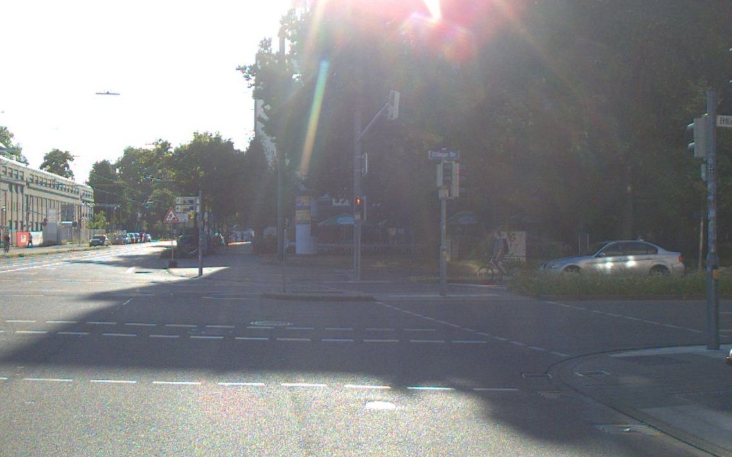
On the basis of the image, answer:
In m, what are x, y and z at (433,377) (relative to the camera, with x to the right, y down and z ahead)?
(0.78, 1.66, 12.20)

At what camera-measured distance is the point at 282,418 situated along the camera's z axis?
30.2 feet

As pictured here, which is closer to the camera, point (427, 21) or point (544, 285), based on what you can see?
point (544, 285)

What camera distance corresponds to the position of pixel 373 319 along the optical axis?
19.8m

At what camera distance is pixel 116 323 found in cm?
1780

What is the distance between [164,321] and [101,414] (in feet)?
32.0

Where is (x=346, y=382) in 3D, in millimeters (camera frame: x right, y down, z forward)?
(-222, 1627, 11455)

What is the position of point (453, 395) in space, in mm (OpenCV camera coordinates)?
(915, 1671, 11020)

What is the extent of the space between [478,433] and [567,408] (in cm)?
171

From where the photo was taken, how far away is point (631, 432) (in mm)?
9110

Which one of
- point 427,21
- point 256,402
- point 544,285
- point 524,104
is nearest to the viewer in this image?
point 256,402

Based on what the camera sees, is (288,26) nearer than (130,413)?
No

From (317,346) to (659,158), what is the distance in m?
31.9

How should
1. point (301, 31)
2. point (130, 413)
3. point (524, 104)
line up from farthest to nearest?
point (301, 31) → point (524, 104) → point (130, 413)

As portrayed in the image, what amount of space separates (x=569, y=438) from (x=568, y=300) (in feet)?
51.8

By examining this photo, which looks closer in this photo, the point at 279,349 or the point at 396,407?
the point at 396,407

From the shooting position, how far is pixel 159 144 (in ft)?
255

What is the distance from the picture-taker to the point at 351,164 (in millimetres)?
45421

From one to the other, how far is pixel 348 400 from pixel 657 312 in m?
12.7

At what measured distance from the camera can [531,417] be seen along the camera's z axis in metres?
9.83

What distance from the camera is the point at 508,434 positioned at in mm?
8789

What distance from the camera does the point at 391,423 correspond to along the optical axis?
9231 mm

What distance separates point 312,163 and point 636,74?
50.8 feet
